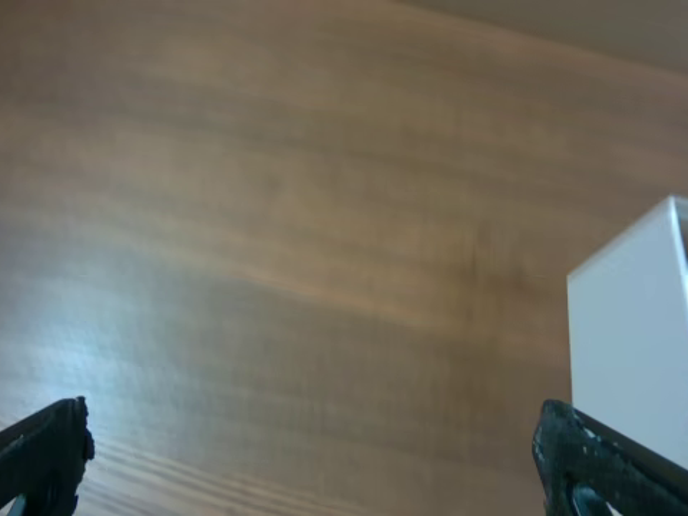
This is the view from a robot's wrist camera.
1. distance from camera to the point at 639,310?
I'd estimate 11.0 inches.
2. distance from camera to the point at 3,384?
I'd estimate 10.3 inches.
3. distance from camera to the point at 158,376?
I'd estimate 11.1 inches.
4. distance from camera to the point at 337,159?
I'd estimate 15.5 inches.
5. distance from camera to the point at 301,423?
I'd estimate 11.1 inches.
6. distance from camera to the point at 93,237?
I'd estimate 12.6 inches.
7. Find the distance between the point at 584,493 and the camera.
3.3 inches from the camera.
